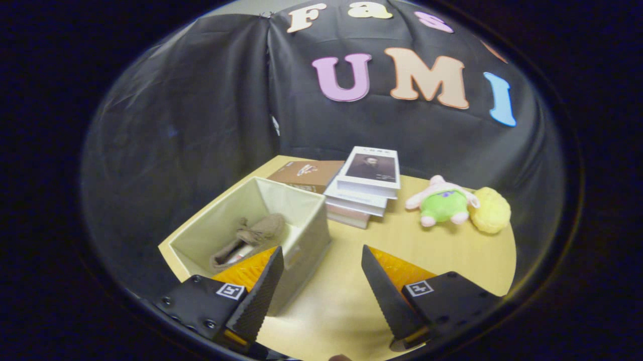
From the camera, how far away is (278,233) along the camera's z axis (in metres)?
0.367

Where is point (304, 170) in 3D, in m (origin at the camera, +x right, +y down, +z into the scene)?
(-0.074, -0.067, 0.587)

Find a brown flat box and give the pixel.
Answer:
[304, 174]

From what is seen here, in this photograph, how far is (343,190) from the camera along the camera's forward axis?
446 millimetres

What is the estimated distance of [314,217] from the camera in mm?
251

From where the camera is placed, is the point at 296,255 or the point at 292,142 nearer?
the point at 296,255

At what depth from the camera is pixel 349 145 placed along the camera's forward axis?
0.876m

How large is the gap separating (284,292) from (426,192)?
46.0 cm

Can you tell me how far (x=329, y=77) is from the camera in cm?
68.0

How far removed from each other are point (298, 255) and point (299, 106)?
0.937 meters

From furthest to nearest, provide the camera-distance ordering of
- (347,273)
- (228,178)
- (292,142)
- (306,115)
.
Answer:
(292,142) → (306,115) → (228,178) → (347,273)

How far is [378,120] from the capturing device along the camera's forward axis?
71.3 cm

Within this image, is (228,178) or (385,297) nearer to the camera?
(385,297)

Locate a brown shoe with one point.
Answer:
[248, 237]

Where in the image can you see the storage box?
(306,236)

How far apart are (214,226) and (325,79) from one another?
0.886m

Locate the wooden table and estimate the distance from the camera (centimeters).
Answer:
(437,255), 31.0 centimeters

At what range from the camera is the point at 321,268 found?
32.8 centimetres

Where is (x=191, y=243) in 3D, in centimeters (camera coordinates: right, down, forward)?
(-26.9, 13.1, 23.0)

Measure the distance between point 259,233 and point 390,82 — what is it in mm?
825

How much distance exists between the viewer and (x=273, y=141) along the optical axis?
1.000 meters

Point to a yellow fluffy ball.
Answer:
(491, 210)
